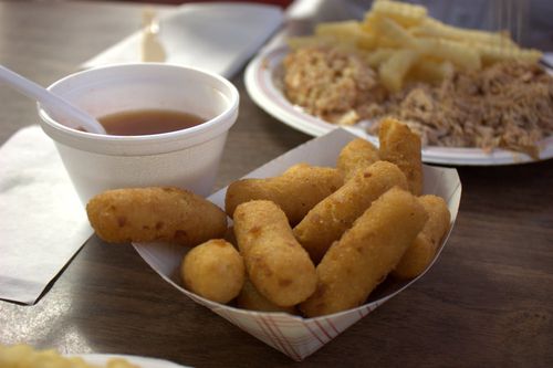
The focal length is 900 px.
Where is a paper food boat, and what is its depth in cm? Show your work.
Location: (287, 324)
Edges: (214, 311), (455, 171)
Size in pixels = √((455 - 214)² + (311 - 171)²) = 279 px
True size ≈ 13.1 cm
Depth = focal length · true size / size in pixels = 900 · 13.1 / 279 = 42.3 cm
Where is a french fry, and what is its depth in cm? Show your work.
Location: (460, 33)
Edges: (410, 29), (515, 43)
Size in pixels = √((515 - 410)² + (43 - 29)²) = 106 px
True size ≈ 8.9 cm
Depth = focal length · true size / size in pixels = 900 · 8.9 / 106 = 75.6 cm
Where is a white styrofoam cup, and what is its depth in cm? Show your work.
Location: (147, 149)
Edges: (48, 134), (236, 118)
Size in pixels = √((236 - 48)² + (134 - 118)²) = 189 px
True size ≈ 10.5 cm
Depth = focal length · true size / size in pixels = 900 · 10.5 / 189 = 50.0 cm
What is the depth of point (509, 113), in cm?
64.6
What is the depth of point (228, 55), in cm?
83.5
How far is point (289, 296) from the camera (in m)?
0.405
